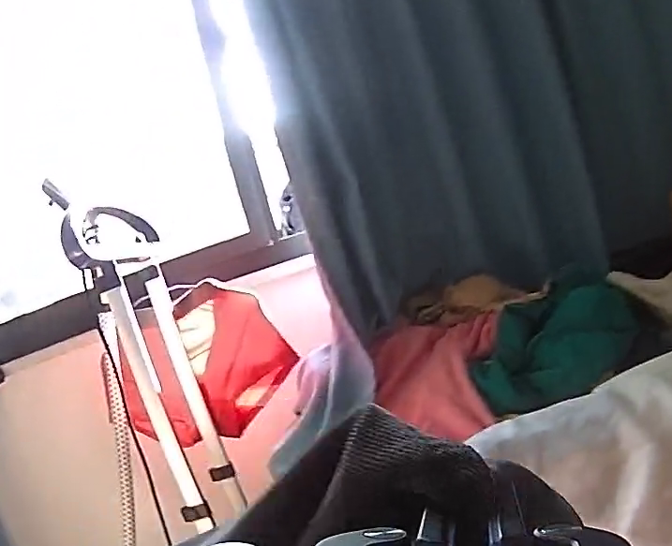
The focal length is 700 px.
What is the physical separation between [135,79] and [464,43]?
0.824 m

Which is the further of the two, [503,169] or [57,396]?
[57,396]

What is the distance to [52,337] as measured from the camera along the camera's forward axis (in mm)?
1679

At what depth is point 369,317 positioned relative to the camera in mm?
1331

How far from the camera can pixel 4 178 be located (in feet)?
5.500

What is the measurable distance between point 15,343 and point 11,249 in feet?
0.770

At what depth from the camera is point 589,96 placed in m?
1.578

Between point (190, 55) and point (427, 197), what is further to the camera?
point (190, 55)

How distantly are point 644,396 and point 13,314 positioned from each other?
1.663m

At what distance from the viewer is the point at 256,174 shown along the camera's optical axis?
1.514 meters

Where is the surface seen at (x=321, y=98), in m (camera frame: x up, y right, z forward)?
(0.342, -0.037, 1.372)

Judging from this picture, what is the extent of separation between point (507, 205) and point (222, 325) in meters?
0.612

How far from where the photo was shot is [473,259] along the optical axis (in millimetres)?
1352

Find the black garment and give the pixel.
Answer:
(410,462)

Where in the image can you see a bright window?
(82, 74)

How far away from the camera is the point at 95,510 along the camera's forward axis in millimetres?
1753

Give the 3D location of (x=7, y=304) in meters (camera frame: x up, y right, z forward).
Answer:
(-0.066, -0.860, 1.701)

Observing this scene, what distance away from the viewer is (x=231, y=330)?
1335 millimetres
